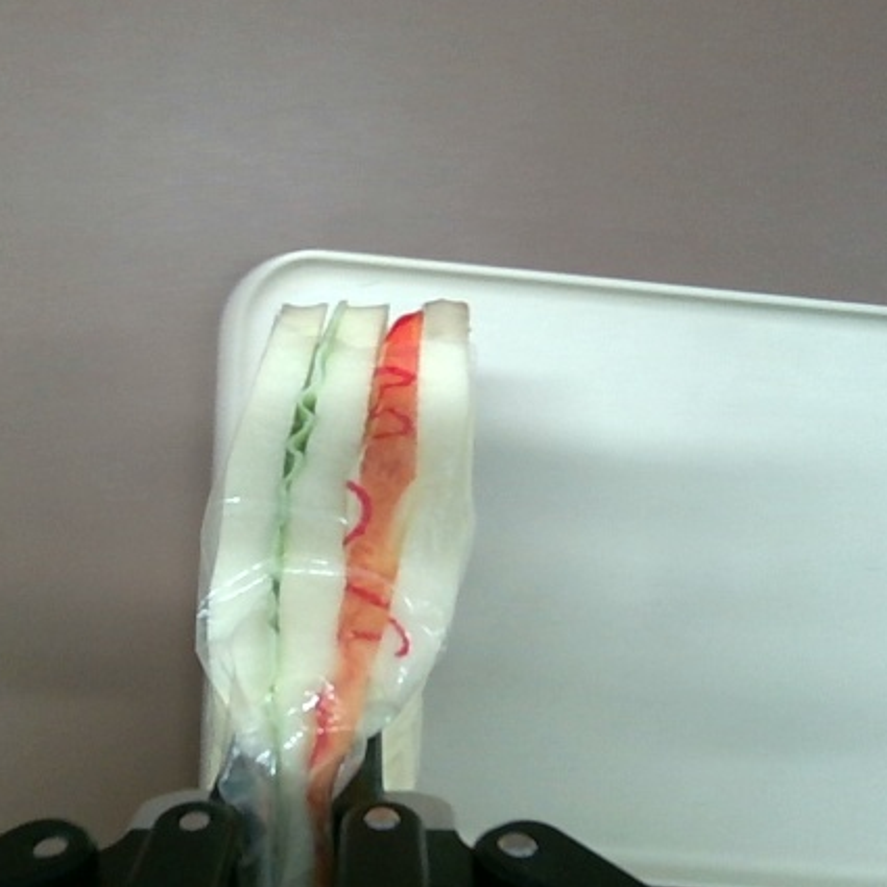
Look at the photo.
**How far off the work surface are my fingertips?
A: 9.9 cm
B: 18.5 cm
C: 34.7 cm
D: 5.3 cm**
B

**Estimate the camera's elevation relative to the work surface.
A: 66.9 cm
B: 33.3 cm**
B

